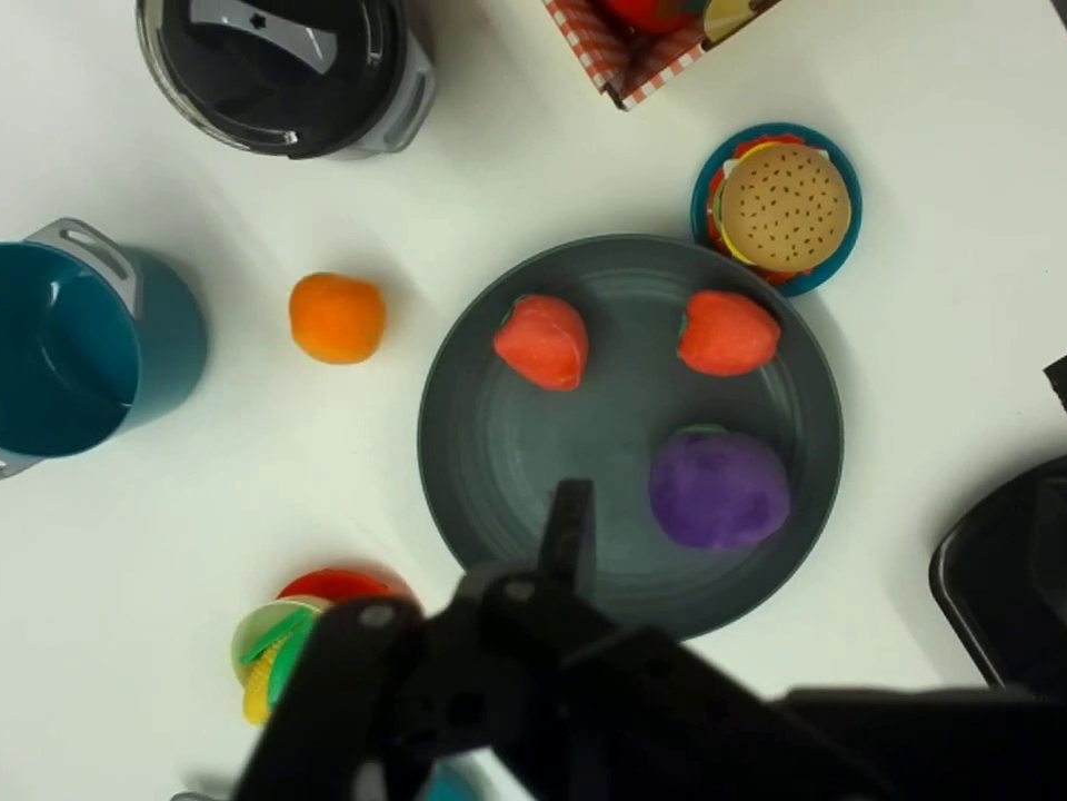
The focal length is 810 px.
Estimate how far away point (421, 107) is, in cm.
40.0
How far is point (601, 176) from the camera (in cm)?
48.2
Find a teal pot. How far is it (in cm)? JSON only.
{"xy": [39, 345], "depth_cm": 47.9}
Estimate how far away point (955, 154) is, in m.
0.482
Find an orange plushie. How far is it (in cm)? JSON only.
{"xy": [337, 318], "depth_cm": 45.2}
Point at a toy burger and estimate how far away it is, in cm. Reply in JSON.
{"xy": [784, 208], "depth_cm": 42.6}
